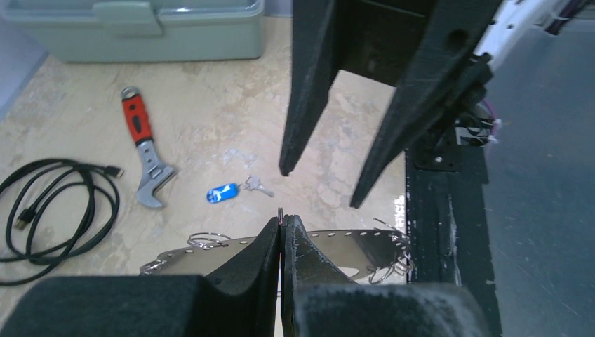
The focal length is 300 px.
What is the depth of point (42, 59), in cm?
59.8
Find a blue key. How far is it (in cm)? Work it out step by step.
Location: (224, 192)
Edge pixels: (206, 198), (238, 188)
Apparent size = √((238 - 206)² + (198 - 188)²) = 34 px
True size ≈ 5.0 cm
Depth = focal length × true size / apparent size = 300 × 5.0 / 34 = 44.1 cm
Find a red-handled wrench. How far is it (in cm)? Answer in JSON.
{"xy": [158, 172], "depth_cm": 46.5}
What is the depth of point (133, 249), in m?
0.423
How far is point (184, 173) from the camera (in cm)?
47.7
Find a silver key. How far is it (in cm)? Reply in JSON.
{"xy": [252, 184], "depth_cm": 46.7}
